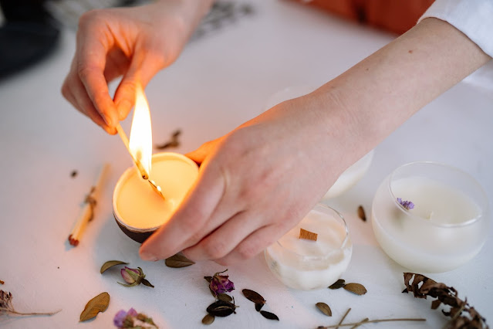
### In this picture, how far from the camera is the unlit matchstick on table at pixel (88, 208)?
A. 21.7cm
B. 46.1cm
B

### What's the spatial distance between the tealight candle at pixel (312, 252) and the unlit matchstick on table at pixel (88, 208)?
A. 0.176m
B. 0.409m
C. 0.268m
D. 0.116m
A

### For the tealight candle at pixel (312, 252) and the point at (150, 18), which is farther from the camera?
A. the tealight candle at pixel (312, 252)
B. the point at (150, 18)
B

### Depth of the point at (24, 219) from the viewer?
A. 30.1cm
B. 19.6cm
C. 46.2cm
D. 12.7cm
C

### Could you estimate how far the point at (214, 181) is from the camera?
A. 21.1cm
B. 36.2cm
B

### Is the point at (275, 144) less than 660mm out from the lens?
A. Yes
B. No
A

